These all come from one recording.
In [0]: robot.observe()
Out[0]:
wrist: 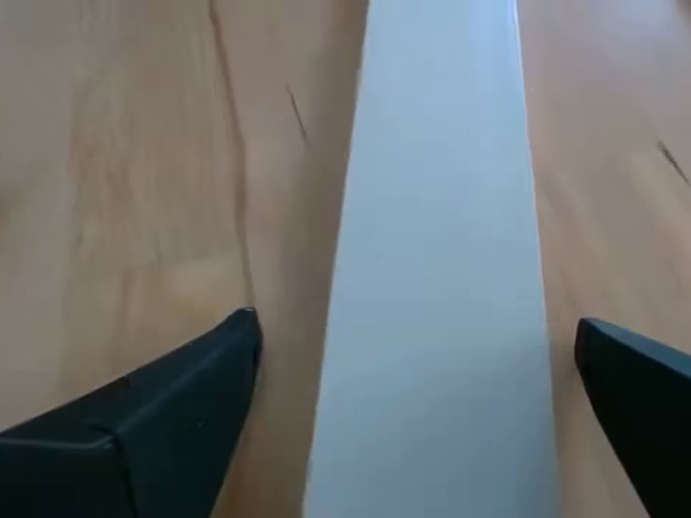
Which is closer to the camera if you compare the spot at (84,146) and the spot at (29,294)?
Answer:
The spot at (29,294).
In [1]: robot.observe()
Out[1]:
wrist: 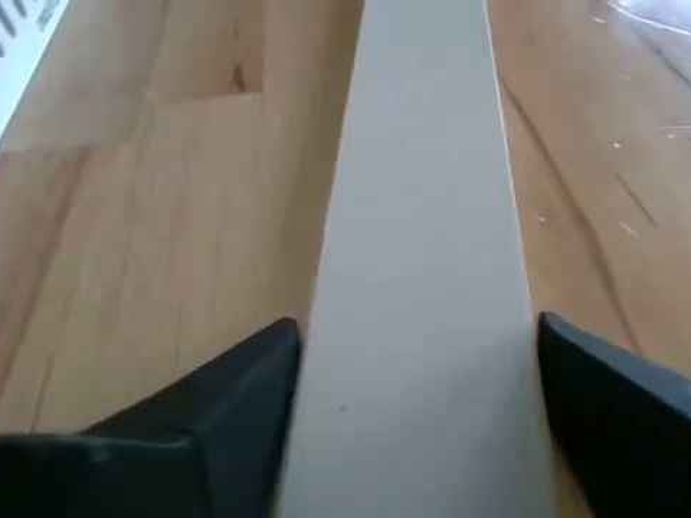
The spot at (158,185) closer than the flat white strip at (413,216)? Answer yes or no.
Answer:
No.
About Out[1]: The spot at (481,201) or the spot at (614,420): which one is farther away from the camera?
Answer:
The spot at (481,201).
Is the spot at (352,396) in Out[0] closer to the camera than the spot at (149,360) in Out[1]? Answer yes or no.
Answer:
Yes.
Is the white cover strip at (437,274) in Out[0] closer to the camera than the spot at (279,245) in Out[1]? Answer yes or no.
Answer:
Yes.
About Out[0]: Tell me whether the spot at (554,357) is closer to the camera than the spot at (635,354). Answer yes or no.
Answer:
No.
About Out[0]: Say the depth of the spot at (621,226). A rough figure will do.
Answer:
Approximately 0.13 metres.
